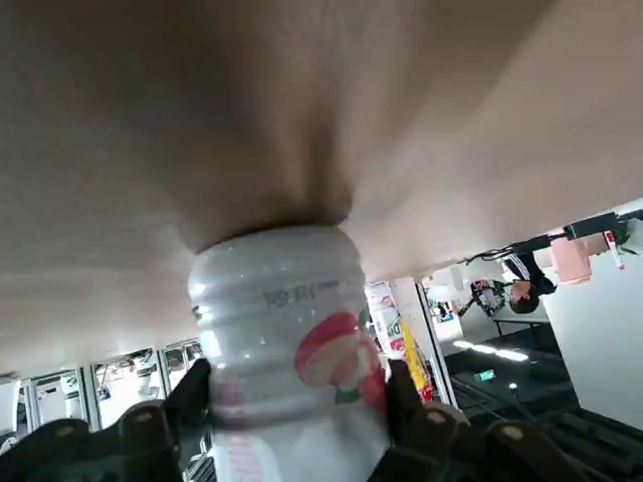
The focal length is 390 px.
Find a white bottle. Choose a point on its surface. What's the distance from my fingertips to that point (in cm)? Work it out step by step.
Where the fingertips would meet: pixel (302, 372), depth ≈ 15.6 cm
White bottle: pixel (297, 397), depth ≈ 11.6 cm
Ahead = object depth - fingertip depth = 11.6 - 15.6 = -4.0 cm
Right of the fingertips ≈ 0.1 cm
Down from the fingertips ≈ -0.6 cm
Distance = sqrt(ahead^2 + right^2 + down^2) = sqrt((-4.0)^2 + 0.1^2 + (-0.6)^2) = 4.0 cm
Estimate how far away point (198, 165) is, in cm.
7.0
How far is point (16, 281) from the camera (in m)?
0.112
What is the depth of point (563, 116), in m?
0.094
